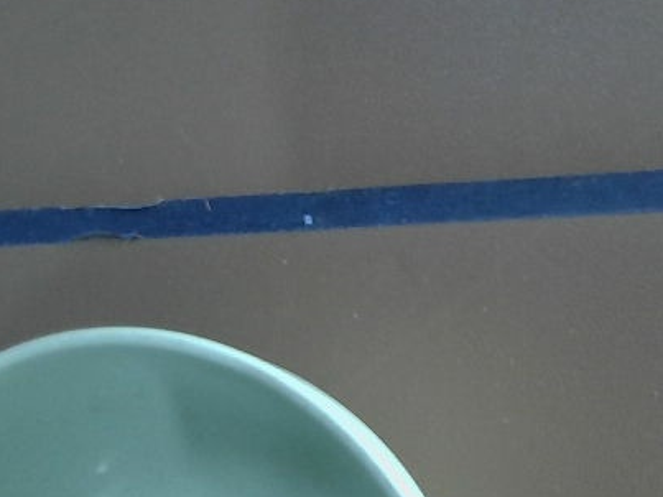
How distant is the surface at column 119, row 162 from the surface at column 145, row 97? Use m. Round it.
0.02 m
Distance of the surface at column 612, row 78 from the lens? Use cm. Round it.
18 cm
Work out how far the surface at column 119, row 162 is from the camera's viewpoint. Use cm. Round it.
21 cm
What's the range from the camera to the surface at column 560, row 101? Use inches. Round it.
7 in
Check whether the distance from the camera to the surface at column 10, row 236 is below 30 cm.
yep
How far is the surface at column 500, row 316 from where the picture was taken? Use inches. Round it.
7 in
